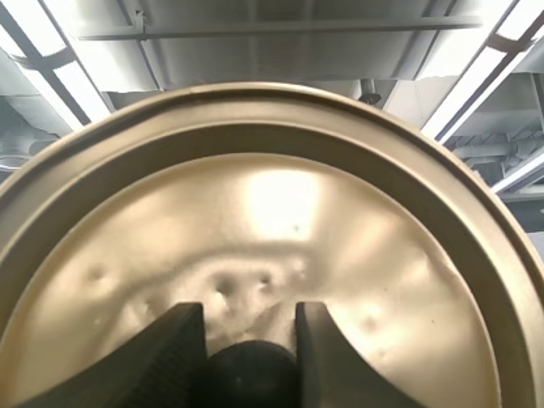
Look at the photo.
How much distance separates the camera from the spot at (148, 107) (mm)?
I'd estimate 148 millimetres.
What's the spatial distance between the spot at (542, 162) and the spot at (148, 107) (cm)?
Just about 359 centimetres.
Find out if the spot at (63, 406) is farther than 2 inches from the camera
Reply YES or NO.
YES.
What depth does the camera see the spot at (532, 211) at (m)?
I'd say 3.80 metres.
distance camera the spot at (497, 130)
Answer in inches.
Approximately 133 inches.
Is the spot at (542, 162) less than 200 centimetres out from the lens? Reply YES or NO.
NO.
